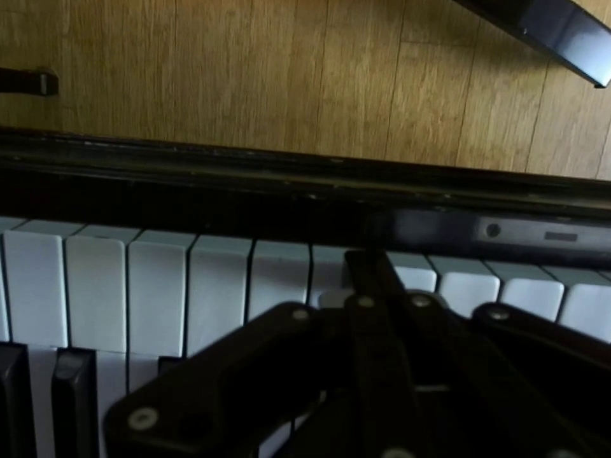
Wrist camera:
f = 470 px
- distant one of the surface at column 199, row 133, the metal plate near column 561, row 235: the surface at column 199, row 133
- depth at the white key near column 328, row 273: 17.6 centimeters
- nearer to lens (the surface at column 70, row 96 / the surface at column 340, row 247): the surface at column 340, row 247
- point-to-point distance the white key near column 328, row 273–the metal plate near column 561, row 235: 9.7 centimeters
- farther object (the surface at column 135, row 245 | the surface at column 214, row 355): the surface at column 135, row 245
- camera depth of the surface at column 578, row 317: 18.3 centimeters
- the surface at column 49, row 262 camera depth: 17.0 centimeters
